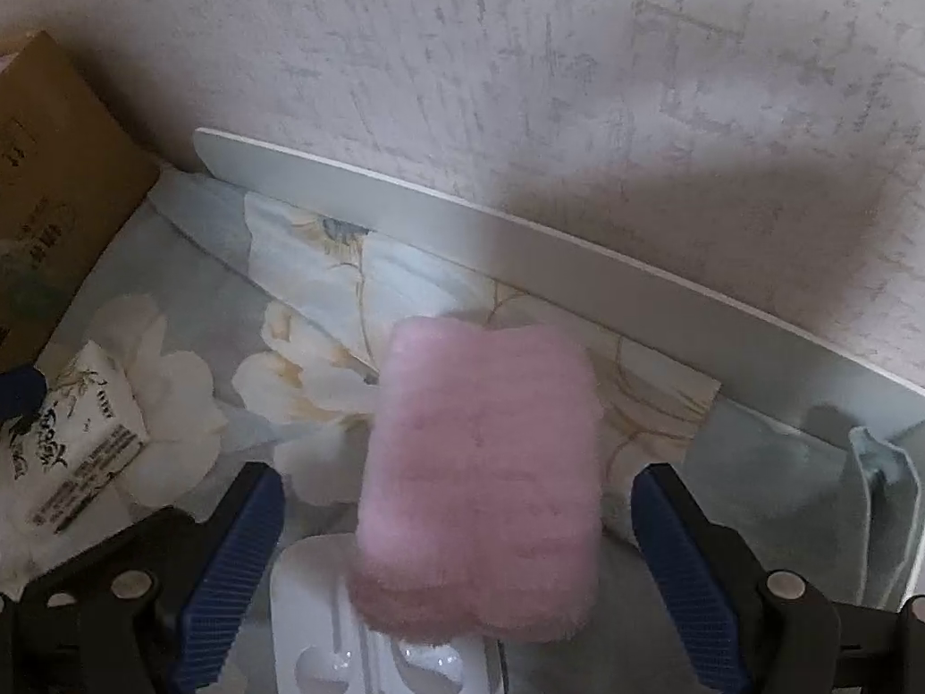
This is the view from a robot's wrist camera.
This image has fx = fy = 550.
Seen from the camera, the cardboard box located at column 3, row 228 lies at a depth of 16.6 cm.
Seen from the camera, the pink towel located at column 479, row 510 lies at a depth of 11.0 cm.
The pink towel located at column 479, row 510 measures 5.2 cm across.
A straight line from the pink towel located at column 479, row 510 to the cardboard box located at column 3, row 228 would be 21.0 cm long.
